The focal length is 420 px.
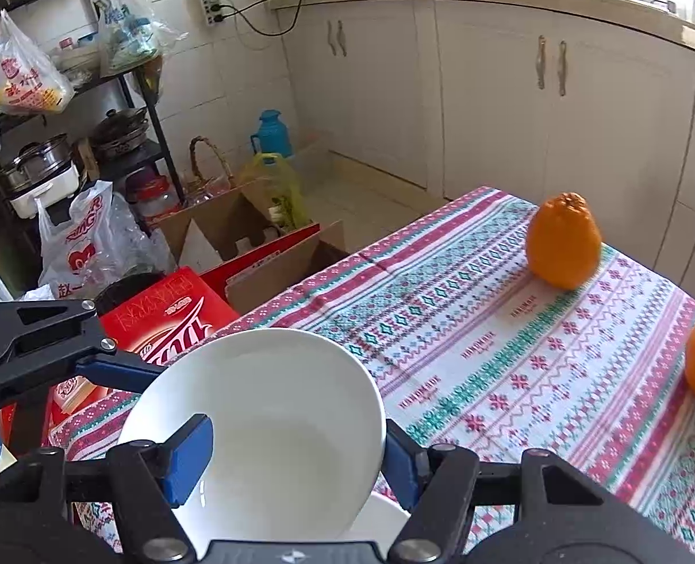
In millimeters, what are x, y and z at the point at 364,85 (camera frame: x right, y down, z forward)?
(80, -721, 1455)

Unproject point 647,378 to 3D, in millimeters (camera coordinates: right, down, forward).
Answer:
(269, 74, 304)

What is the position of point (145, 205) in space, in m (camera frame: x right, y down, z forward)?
(-0.695, -0.283, 1.369)

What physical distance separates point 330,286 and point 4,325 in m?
0.310

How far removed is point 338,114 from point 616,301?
1502 millimetres

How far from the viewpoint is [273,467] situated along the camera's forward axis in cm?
15.3

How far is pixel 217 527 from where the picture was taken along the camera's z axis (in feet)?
0.454

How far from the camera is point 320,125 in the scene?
1.795 m

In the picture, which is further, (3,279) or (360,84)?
(360,84)

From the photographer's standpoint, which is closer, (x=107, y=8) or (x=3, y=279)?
(x=107, y=8)

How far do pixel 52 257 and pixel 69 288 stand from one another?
0.113 meters

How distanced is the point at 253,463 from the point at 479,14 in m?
1.189

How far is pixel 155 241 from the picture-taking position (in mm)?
1118

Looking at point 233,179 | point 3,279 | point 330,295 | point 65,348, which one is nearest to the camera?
point 65,348

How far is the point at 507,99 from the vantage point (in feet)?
3.423

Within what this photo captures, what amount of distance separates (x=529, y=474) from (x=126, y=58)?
1304 millimetres

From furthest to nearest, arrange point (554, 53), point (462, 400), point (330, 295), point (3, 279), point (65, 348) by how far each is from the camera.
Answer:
point (3, 279)
point (554, 53)
point (330, 295)
point (462, 400)
point (65, 348)

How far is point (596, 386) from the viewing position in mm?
307

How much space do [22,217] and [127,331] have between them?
2.638ft

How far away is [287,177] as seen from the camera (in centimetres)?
134.7

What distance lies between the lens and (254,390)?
0.164 m

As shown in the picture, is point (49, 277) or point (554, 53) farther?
point (49, 277)

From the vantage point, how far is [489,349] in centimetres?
34.8
